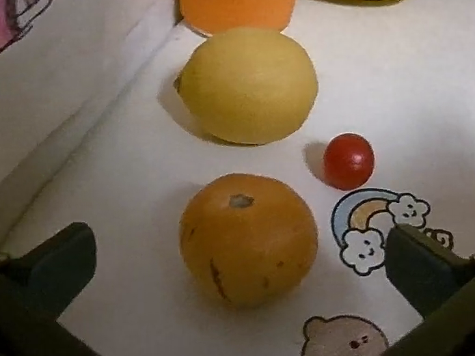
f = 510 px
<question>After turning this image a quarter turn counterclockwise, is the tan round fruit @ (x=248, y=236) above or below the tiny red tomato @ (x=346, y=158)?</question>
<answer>Below</answer>
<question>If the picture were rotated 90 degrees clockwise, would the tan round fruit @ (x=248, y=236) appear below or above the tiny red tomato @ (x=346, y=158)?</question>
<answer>Above</answer>
